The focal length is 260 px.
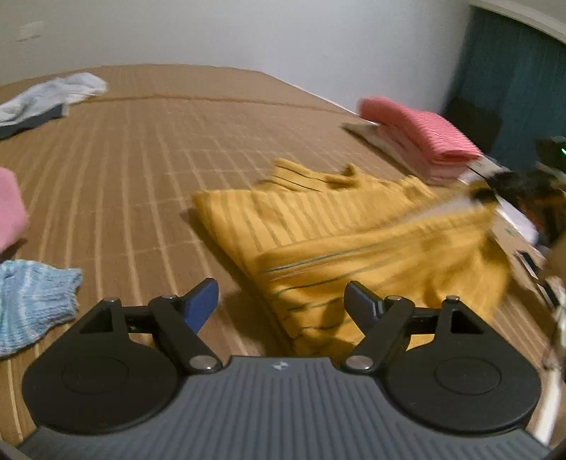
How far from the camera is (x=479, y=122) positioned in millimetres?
2293

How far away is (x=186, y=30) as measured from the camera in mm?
1106

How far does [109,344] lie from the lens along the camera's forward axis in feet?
0.20

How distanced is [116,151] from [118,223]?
154mm

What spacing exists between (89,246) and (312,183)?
0.23 metres

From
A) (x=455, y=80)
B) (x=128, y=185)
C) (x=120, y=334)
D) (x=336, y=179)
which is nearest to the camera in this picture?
(x=120, y=334)

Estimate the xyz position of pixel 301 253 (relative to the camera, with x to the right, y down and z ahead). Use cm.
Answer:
(1.1, 1.7, 16.5)

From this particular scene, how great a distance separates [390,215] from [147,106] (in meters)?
0.51

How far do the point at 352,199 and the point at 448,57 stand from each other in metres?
3.22

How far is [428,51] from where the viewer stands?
6.521 feet

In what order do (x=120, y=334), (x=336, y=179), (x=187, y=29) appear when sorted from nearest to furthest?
(x=120, y=334), (x=336, y=179), (x=187, y=29)

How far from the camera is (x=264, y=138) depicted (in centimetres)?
44.8

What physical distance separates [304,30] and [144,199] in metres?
1.76

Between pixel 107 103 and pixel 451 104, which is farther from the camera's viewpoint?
pixel 451 104

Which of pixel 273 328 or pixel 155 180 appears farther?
pixel 155 180

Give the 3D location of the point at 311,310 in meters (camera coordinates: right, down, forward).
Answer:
(0.017, 0.051, 0.155)

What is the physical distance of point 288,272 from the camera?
0.16m

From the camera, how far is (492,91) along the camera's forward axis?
2.07 metres

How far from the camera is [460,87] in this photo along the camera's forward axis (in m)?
2.37

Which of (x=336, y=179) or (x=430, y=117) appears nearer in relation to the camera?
(x=336, y=179)

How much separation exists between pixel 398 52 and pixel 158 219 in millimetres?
2545

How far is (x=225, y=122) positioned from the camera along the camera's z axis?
1.577 feet

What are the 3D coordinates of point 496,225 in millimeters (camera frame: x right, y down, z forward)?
(503, -1, 479)
